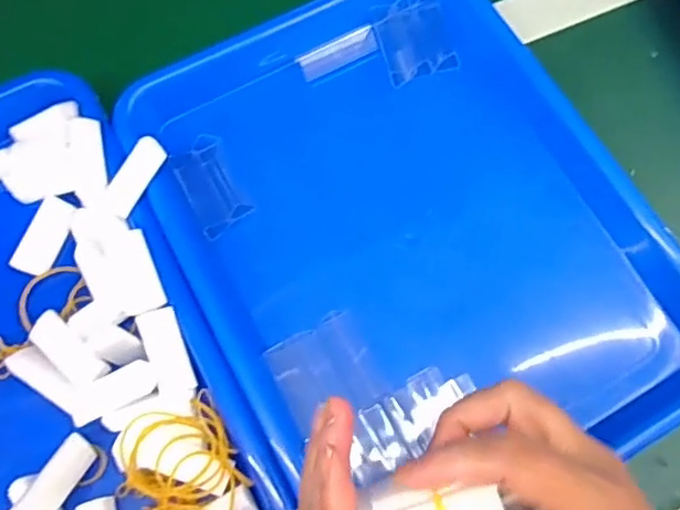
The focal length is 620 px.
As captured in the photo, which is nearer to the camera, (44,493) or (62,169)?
(44,493)

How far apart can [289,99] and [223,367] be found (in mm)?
181

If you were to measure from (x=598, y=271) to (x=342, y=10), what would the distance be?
0.240 metres

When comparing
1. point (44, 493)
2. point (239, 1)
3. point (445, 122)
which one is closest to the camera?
point (44, 493)

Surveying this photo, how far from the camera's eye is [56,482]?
1.072 ft

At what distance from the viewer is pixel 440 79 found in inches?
15.93

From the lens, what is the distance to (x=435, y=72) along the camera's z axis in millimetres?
406

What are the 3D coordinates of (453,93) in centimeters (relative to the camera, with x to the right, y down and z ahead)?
(7.5, -10.7, 40.0)

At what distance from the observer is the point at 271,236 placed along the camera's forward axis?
1.267ft

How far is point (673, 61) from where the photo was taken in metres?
0.404

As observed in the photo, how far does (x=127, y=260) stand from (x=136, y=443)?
95mm

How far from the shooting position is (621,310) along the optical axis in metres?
0.359

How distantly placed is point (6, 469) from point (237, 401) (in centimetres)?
12.7

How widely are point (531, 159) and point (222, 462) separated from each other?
25.1 cm

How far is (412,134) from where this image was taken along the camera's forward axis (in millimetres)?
408

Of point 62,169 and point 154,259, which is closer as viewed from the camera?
point 154,259

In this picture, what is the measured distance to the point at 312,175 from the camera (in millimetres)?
404

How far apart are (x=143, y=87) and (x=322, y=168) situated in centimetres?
12.0

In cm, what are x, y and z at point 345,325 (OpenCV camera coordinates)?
(0.4, 4.0, 35.7)

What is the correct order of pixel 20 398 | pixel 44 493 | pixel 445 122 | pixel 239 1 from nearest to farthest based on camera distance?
pixel 44 493
pixel 20 398
pixel 445 122
pixel 239 1

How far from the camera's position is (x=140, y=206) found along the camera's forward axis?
366 millimetres

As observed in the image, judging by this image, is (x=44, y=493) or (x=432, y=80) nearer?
(x=44, y=493)

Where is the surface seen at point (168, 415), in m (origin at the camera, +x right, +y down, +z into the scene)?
(-0.089, 0.084, 0.338)
